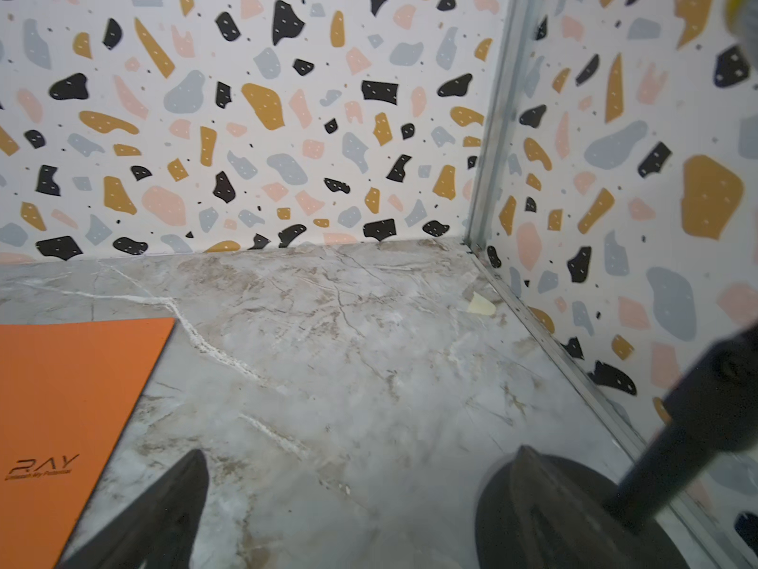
How far must the end effector travel sideways and vertically to aim directly at the logo near (44, 469)?
The move is 225 mm left and 127 mm down.

At what distance from the camera does the logo near (44, 469) appear?
228 mm, roughly.

